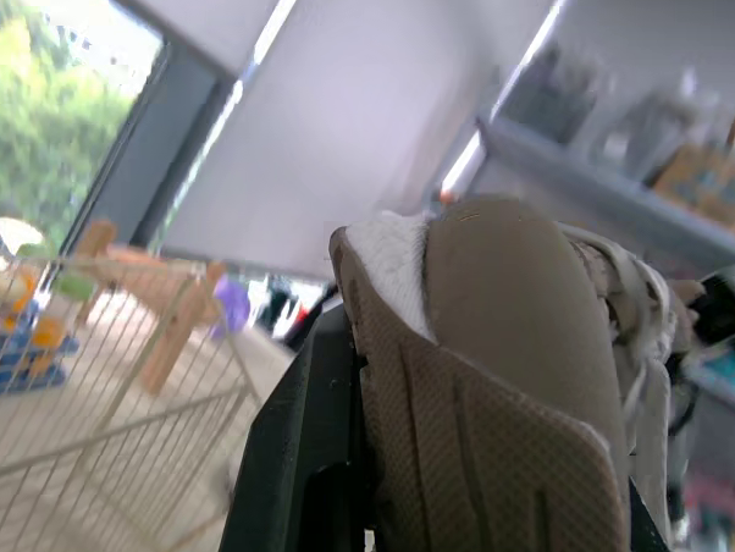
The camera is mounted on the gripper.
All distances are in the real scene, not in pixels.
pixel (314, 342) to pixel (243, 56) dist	108.7 cm
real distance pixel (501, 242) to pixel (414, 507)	3.8 cm
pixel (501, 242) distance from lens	7.1 cm
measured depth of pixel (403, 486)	6.1 cm
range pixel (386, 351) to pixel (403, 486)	1.7 cm
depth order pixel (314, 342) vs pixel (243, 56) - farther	pixel (243, 56)
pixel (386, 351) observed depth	6.4 cm
